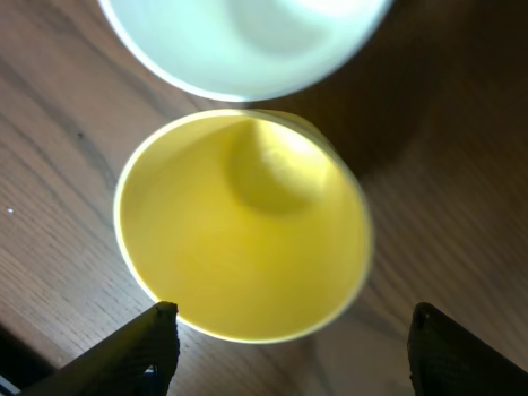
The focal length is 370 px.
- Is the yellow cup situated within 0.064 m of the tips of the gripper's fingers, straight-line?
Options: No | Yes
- No
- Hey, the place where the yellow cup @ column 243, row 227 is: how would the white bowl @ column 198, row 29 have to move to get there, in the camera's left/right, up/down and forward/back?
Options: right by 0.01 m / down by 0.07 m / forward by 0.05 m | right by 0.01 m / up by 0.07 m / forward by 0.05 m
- right by 0.01 m / down by 0.07 m / forward by 0.05 m
